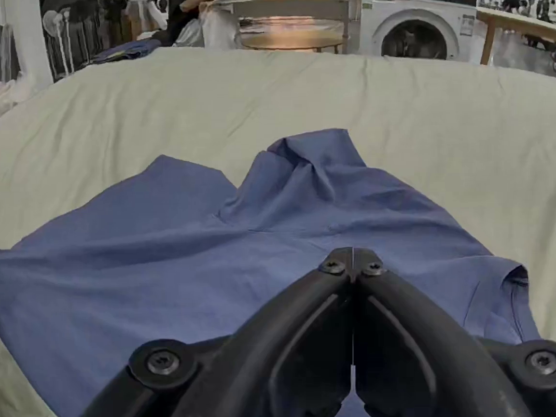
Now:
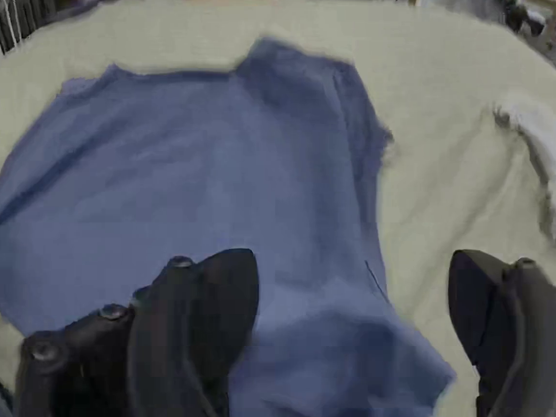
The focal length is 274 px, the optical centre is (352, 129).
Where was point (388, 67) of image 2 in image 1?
[524, 154]
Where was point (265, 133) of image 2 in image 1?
[427, 266]
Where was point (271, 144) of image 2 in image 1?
[439, 282]
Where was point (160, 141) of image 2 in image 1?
[265, 271]
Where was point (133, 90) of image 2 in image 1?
[209, 175]
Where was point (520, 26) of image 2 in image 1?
out of view
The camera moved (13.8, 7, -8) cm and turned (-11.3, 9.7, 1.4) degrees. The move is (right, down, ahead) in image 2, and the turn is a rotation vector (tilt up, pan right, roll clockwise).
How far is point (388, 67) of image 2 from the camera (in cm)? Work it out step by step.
Same point in image 1: (524, 154)
Lens distortion: too large to triangulate
Estimated depth ≈ 50.3 cm
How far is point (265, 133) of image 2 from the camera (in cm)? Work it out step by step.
Same point in image 1: (427, 266)
Lens distortion: too large to triangulate
Estimated depth ≈ 33.2 cm
